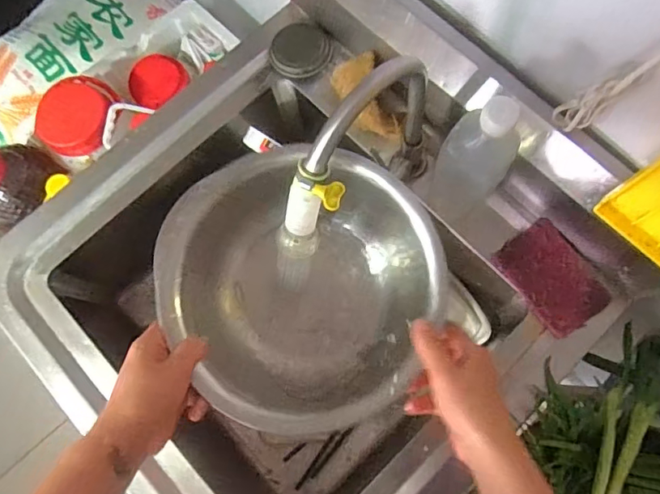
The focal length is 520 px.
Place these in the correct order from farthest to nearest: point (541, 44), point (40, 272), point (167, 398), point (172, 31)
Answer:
point (172, 31), point (40, 272), point (541, 44), point (167, 398)

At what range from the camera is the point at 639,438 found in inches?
22.16

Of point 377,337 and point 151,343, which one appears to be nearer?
point 151,343

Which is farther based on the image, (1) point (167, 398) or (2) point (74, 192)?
(2) point (74, 192)

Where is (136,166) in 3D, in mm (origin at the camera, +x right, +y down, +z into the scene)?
(-251, -106, 685)

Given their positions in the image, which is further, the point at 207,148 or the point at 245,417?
the point at 207,148

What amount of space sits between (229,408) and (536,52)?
45.6cm

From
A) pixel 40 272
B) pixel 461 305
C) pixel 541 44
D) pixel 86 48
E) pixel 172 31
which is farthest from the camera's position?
pixel 86 48

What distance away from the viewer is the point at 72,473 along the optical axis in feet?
1.308

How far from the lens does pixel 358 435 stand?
77.0cm

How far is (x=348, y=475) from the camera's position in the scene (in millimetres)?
758

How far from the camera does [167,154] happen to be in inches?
27.16

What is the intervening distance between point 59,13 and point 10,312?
3.063 ft

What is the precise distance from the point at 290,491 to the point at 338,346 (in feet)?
1.004

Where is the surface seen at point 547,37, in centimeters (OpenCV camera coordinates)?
(20.9, -20.1, 48.3)

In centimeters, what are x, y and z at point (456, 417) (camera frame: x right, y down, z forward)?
(10.7, 14.4, 43.8)

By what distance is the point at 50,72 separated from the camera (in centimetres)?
125.0

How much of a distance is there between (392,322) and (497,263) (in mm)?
159

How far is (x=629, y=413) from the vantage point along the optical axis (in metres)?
0.569

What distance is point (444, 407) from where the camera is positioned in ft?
1.456

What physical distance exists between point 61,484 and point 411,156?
0.462m

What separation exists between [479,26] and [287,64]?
0.265 meters

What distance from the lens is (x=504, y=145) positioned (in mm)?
474
